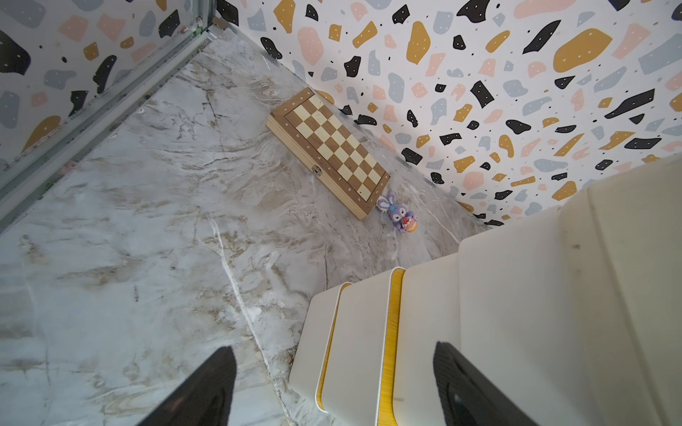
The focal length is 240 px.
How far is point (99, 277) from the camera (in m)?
0.26
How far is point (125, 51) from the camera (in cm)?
36.5
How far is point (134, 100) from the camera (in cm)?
34.5
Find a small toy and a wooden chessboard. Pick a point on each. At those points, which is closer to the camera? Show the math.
Small toy: at (403, 218), depth: about 48.9 cm
Wooden chessboard: at (304, 123), depth: about 43.4 cm
Comparison: 43.4 < 48.9
Closer to the camera: wooden chessboard
